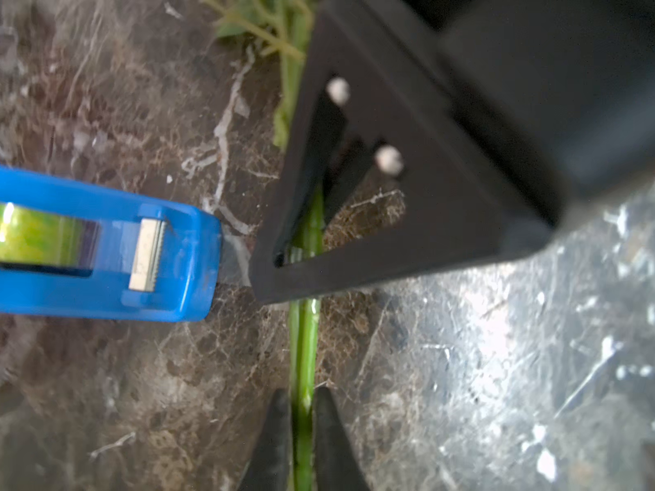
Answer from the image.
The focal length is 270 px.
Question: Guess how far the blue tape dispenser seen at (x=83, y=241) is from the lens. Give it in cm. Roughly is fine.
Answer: Close to 10cm.

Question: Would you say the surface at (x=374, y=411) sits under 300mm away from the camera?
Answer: Yes.

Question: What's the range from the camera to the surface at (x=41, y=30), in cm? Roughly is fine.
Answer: The camera is 16cm from the surface at (x=41, y=30).

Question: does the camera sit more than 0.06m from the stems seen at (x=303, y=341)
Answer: Yes.

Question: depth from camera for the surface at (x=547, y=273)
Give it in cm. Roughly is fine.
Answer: About 14cm from the camera.

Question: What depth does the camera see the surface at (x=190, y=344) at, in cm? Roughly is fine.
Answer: The depth is 13cm.

